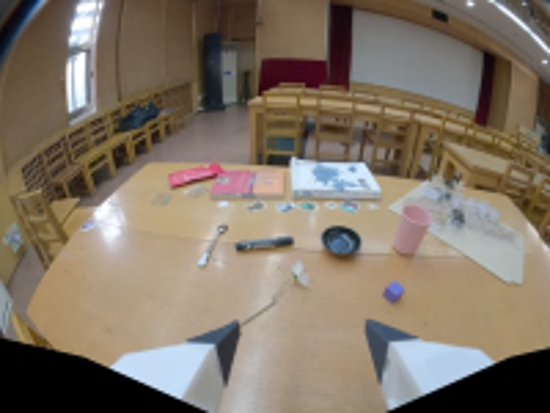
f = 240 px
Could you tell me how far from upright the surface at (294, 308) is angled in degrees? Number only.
90

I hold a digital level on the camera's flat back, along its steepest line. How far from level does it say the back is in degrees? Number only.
56

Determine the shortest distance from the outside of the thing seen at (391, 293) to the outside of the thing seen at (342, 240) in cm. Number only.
11.7

